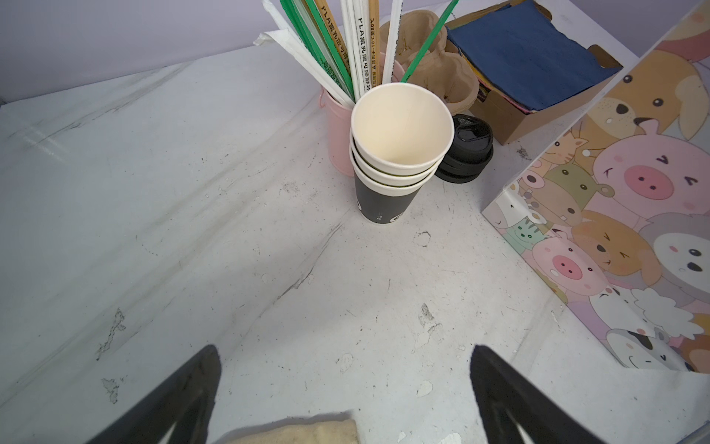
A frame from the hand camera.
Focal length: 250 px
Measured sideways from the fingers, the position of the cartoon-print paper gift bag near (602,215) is 213 millimetres to the right.
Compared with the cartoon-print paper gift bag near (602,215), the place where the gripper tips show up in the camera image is lower.
